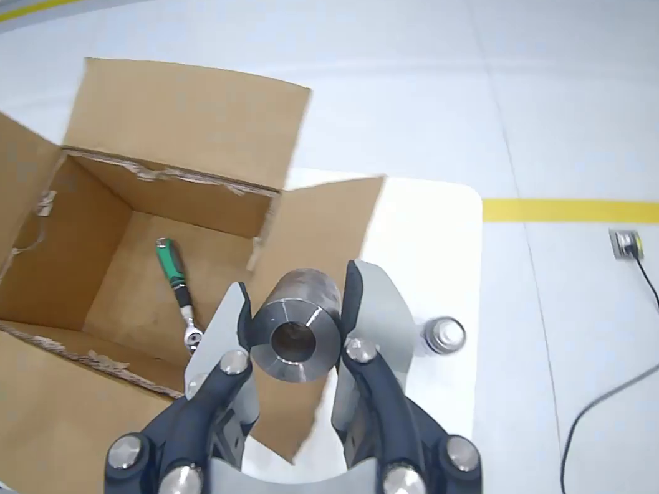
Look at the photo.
Camera distance of the green handle? Give it in centimeters. Leave out the unit.

47.0

Is the small metal cylinder's width under 8.8 centimeters? Yes or no?

yes

what depth is the small metal cylinder at
Give it in centimeters. Leave out the unit.

33.3

